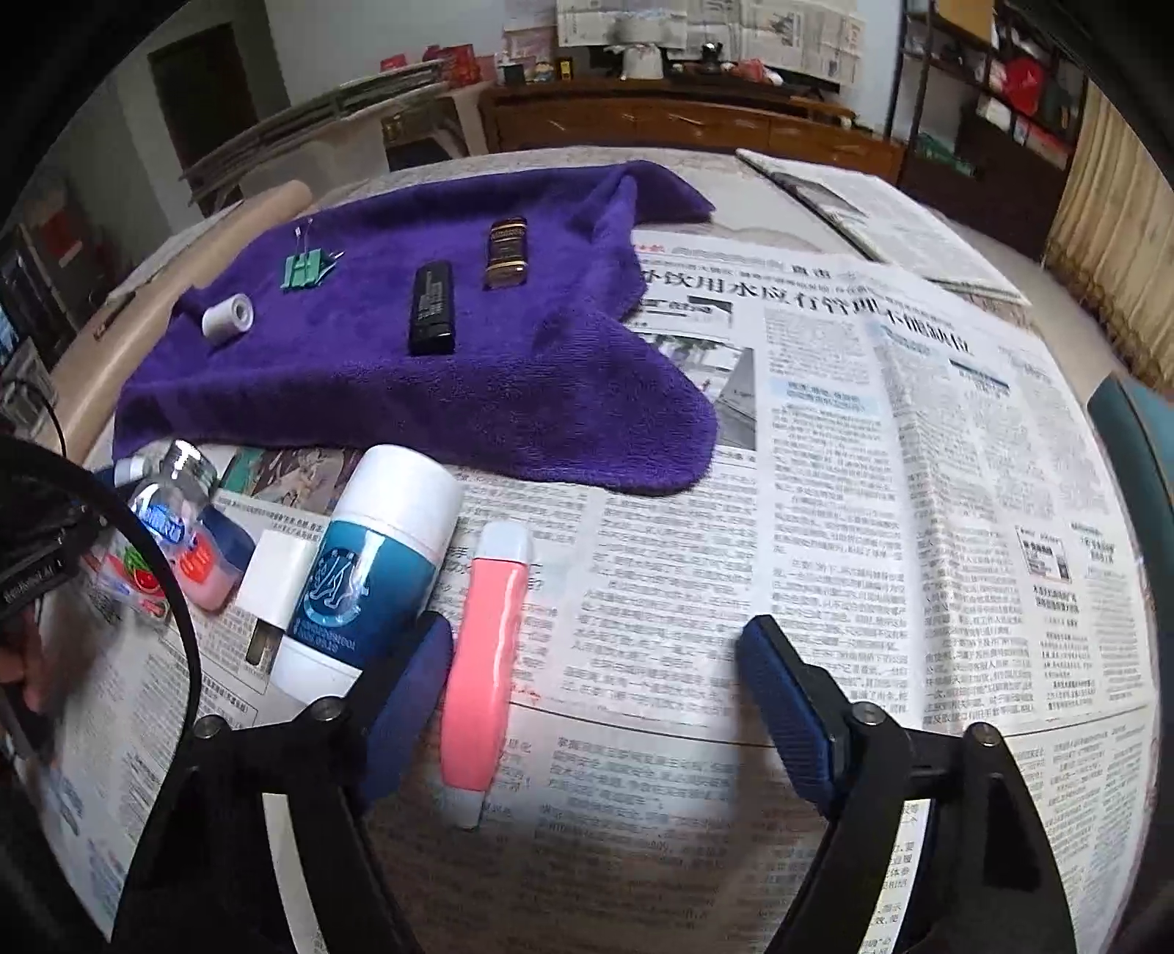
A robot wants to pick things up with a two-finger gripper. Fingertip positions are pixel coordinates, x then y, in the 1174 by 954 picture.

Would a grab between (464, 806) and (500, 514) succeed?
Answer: Yes

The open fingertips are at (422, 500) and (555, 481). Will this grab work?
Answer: No

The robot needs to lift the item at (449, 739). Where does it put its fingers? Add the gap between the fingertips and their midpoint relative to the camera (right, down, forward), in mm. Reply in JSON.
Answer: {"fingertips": [[429, 644], [557, 660]], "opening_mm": 39, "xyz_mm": [-30, 43, 120]}

